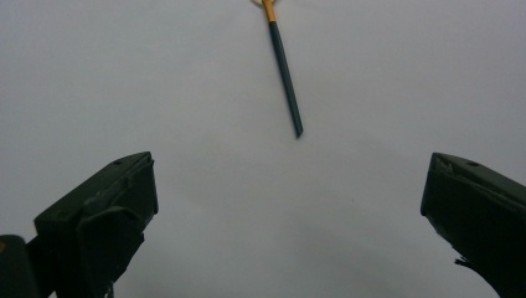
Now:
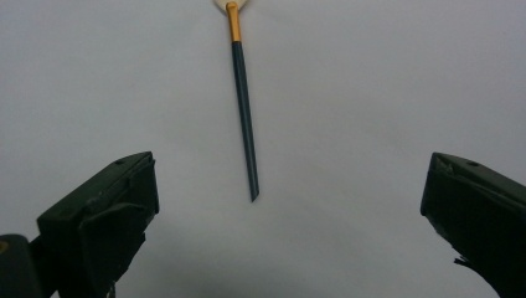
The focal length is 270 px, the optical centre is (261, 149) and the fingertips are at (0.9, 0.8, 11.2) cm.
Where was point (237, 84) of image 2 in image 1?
[277, 59]
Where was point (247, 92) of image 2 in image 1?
[288, 68]
